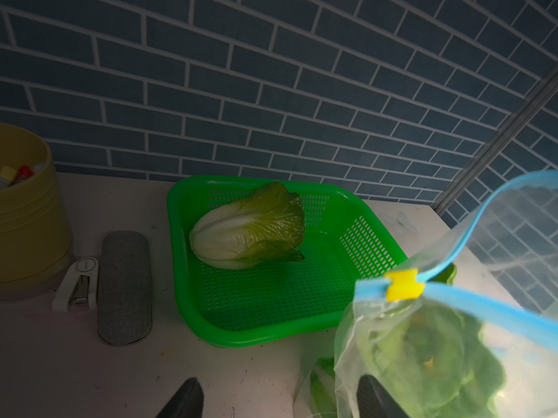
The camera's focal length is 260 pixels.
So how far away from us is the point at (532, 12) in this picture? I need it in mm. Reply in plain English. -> The point at (532, 12) sits about 537 millimetres away.
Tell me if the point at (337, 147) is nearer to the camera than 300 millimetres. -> no
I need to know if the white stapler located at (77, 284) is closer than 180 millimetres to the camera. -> no
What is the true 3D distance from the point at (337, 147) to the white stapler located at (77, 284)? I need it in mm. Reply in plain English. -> ~538 millimetres
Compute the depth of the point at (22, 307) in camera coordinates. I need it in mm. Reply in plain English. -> I'd say 294 millimetres.
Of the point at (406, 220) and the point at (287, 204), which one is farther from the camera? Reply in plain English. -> The farther one is the point at (406, 220).
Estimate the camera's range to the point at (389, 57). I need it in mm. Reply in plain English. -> 512 millimetres, roughly.
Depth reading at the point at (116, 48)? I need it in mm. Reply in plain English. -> The camera is 392 millimetres from the point at (116, 48).
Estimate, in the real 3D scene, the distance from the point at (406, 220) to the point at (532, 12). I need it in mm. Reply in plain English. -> Around 456 millimetres.
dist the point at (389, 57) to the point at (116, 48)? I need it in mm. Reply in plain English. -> roughly 456 millimetres
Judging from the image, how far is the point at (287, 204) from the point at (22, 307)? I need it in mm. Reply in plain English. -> Around 347 millimetres.
